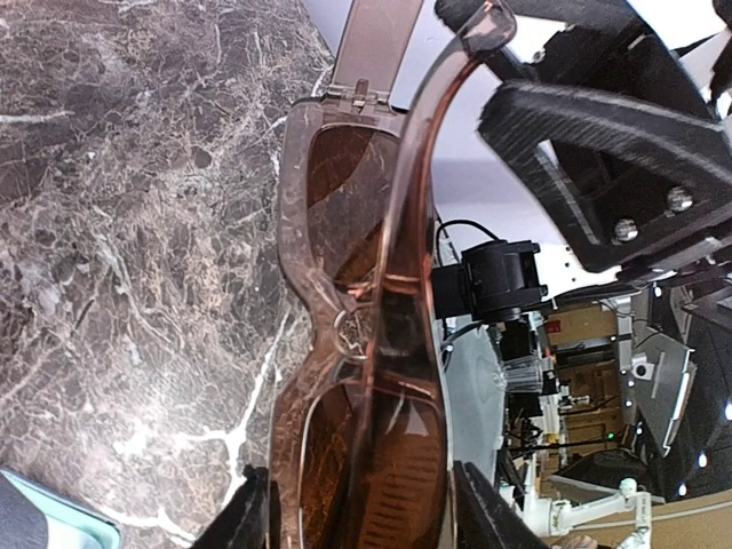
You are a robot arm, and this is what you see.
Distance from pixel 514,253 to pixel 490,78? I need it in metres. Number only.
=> 0.250
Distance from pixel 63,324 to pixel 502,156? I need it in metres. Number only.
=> 0.182
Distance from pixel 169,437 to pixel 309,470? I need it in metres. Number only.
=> 0.131
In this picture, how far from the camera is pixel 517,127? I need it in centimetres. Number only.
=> 7.7
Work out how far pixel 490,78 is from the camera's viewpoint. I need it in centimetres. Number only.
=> 45.8
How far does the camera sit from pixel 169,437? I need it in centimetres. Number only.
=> 17.7
